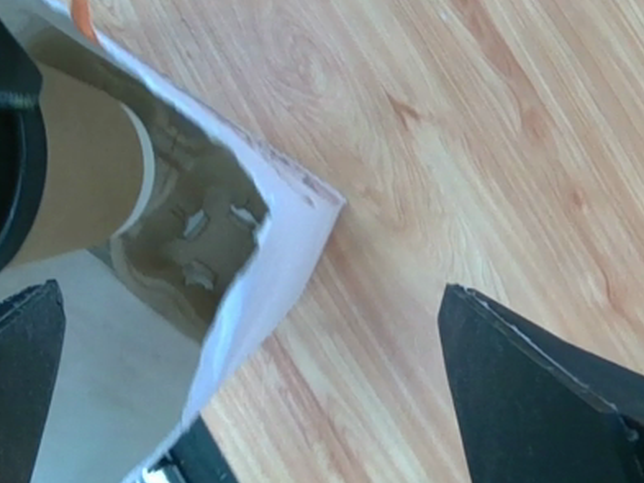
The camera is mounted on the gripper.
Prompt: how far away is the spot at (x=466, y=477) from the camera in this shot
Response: The camera is 0.436 m from the spot at (x=466, y=477).

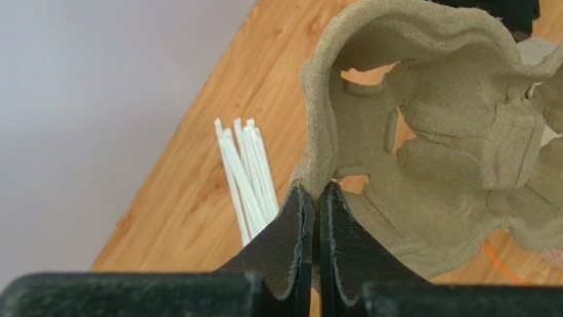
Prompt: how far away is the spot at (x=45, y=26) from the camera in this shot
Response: The camera is 0.603 m from the spot at (x=45, y=26).

